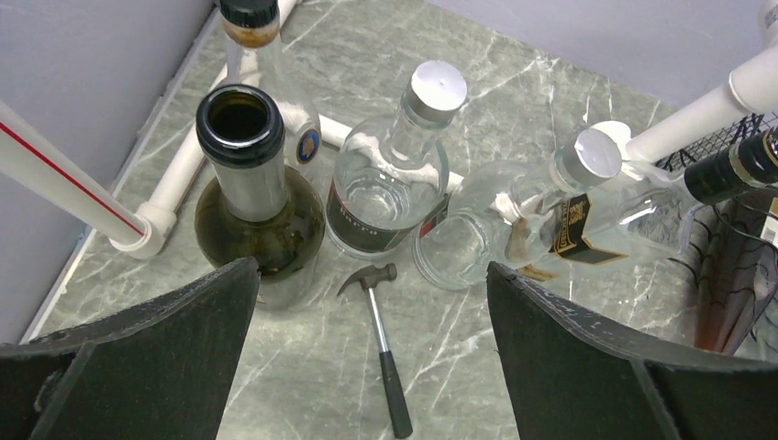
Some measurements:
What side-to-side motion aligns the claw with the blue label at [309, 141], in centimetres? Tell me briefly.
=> 5.4 centimetres to the left.
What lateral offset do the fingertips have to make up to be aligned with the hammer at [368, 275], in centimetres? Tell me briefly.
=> It's 1.5 centimetres to the left.
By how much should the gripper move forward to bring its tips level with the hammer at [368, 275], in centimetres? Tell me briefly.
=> Looks like 13.4 centimetres.
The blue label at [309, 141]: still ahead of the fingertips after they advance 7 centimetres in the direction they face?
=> Yes
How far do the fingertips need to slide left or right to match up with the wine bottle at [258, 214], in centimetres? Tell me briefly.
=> Looks like 5.3 centimetres to the left.
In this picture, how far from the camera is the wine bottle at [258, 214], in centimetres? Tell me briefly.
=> It's 17.9 centimetres away.
